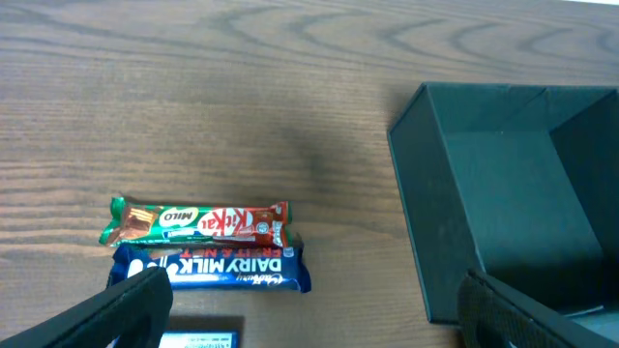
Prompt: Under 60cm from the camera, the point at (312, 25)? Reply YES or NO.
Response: YES.

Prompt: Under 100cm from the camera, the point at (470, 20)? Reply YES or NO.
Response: YES.

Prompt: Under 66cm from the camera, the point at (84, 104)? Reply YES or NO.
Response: YES.

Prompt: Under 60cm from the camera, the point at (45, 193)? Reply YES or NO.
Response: YES.

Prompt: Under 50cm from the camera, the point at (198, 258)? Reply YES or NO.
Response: YES.

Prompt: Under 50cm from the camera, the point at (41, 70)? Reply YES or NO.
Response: YES.

